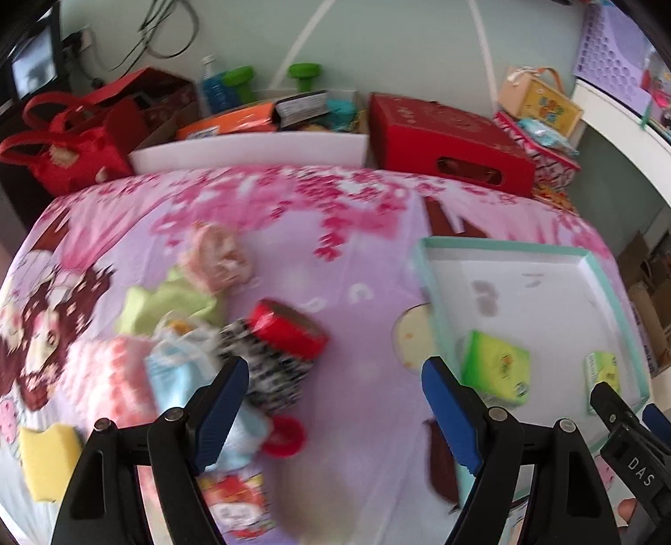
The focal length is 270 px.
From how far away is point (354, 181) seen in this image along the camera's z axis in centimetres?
33.8

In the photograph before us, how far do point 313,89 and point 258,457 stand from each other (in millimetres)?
700

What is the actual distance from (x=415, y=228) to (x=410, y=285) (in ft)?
0.266

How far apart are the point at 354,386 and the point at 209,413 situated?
129mm

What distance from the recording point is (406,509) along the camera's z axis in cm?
12.3

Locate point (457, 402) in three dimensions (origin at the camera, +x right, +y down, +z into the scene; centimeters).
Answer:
(4.1, 4.2, 7.6)

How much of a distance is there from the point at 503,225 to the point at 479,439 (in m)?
0.331

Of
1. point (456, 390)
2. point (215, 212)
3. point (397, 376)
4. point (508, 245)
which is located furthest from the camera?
point (215, 212)

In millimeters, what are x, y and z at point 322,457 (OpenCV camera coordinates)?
(-8, 121, 147)

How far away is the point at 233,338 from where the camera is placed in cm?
14.2

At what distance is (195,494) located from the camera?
0.126 feet

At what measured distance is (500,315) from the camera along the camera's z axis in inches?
8.76

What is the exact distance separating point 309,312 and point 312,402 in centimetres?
7.4

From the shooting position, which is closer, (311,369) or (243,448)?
(243,448)

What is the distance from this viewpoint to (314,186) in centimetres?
32.5

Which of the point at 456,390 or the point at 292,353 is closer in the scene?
the point at 456,390

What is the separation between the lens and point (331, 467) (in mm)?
143

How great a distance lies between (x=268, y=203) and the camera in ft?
0.986

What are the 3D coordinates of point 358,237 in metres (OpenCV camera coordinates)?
(0.023, -0.035, 0.274)

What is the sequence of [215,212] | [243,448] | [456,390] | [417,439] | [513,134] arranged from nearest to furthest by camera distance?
[456,390]
[243,448]
[417,439]
[215,212]
[513,134]

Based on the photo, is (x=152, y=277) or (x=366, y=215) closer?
(x=152, y=277)

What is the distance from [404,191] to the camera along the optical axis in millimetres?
333

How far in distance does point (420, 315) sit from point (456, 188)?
0.759 ft
